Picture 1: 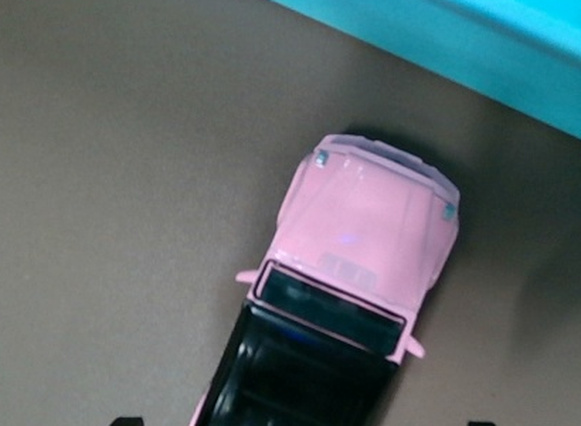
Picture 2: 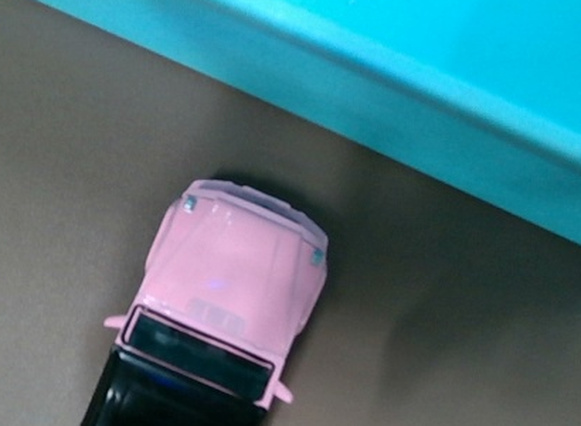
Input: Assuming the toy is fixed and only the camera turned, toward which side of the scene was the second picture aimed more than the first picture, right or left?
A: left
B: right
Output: B
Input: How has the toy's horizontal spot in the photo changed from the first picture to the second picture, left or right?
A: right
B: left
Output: B
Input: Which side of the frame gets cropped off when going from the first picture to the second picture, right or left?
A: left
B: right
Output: A
